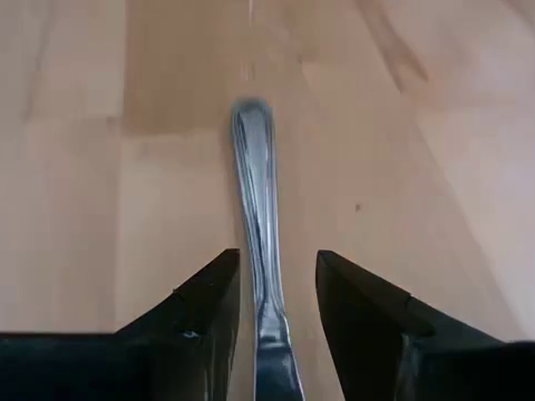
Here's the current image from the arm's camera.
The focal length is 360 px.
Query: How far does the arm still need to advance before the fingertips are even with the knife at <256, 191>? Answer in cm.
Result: 4.5 centimetres from the fingertips.
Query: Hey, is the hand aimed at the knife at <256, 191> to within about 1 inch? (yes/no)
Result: Yes.
